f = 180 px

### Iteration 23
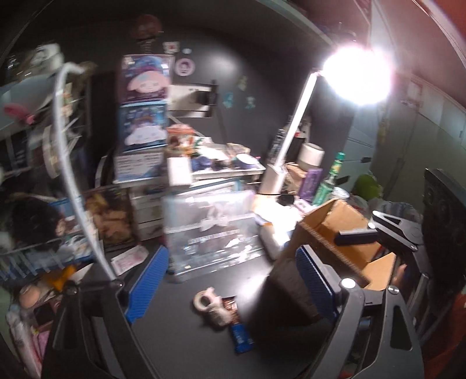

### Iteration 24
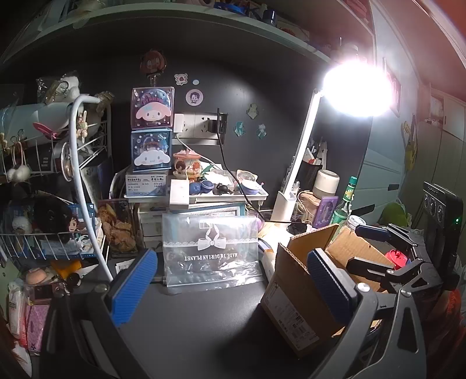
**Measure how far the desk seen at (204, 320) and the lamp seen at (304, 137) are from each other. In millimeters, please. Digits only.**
483

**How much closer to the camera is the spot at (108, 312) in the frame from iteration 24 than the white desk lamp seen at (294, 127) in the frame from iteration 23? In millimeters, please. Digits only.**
398

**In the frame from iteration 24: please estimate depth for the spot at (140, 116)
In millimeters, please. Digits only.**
280

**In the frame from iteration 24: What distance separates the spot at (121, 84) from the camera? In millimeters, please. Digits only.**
334

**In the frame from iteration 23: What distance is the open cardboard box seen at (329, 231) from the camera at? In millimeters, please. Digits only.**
359

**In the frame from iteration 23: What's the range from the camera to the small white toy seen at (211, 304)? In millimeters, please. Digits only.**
264

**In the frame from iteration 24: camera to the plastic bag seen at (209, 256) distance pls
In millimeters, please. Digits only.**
373

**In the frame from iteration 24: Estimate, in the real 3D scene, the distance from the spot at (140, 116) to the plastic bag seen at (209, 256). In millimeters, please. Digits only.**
322

